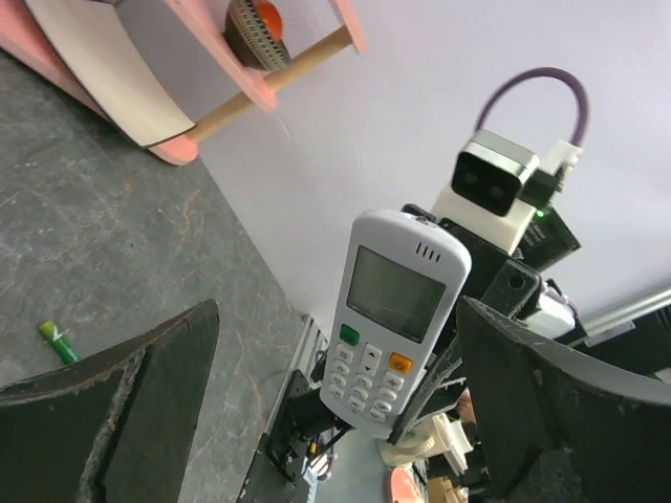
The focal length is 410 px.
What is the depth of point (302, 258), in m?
0.868
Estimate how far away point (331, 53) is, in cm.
65.4
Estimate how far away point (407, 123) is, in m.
0.786
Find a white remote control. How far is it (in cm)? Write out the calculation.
Location: (406, 266)
Opposite edges: (338, 300), (434, 344)
Size in pixels = sqrt((434 - 338)^2 + (344 - 300)^2) = 106 px
Actual size: about 4.4 cm
Depth = focal length * actual size / size in pixels = 410 * 4.4 / 106 = 17.0 cm
